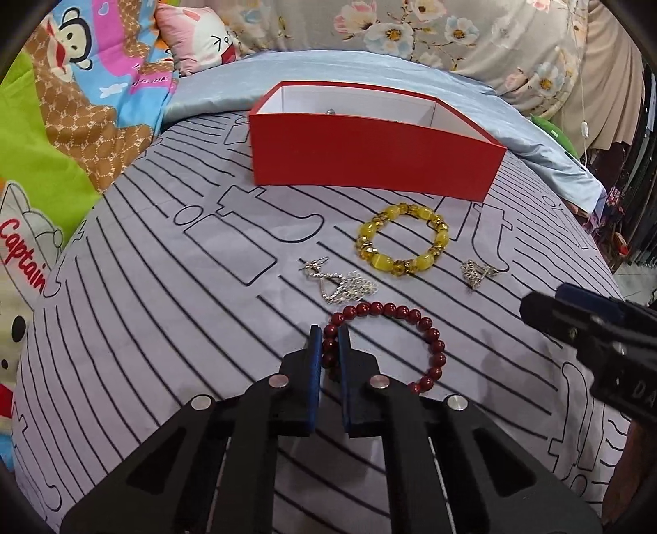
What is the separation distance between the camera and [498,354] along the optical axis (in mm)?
123

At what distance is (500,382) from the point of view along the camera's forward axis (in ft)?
0.367

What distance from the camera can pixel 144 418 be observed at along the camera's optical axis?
8.7 cm

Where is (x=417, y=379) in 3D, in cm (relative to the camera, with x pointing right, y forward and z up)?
(4.6, 11.5, -5.8)

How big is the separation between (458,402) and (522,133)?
2.167 feet

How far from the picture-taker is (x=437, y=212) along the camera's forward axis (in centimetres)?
19.9

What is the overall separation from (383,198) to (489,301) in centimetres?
11.9

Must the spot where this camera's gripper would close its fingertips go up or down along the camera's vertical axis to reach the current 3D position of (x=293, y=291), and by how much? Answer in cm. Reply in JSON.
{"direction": "up", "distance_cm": 2.1}

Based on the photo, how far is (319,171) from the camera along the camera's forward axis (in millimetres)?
198

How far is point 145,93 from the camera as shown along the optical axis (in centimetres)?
30.2

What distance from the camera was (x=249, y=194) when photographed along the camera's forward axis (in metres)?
0.199

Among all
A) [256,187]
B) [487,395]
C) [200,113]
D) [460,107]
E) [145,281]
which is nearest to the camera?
[487,395]

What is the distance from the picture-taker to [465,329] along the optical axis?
0.441 ft

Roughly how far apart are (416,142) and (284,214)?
118 mm

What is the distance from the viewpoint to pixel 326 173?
200mm

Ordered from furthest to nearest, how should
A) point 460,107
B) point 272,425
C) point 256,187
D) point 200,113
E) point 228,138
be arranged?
point 460,107
point 200,113
point 228,138
point 256,187
point 272,425

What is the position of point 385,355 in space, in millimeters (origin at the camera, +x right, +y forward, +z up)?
(30, 123, -46)

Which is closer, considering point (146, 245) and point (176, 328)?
point (176, 328)

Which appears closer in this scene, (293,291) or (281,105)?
(293,291)

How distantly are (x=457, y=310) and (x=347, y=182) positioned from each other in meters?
0.135

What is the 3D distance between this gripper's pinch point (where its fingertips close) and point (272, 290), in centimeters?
4.0

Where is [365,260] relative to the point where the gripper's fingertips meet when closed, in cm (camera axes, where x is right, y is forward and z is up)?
(2.4, 3.1, 3.9)

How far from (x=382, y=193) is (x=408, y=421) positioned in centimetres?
18.6

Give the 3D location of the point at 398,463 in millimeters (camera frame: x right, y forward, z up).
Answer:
(16, 45, -47)

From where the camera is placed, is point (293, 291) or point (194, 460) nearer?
point (194, 460)

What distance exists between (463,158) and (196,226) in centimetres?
22.5

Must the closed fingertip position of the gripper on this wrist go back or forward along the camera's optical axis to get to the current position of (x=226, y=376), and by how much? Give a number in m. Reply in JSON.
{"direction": "back", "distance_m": 0.021}
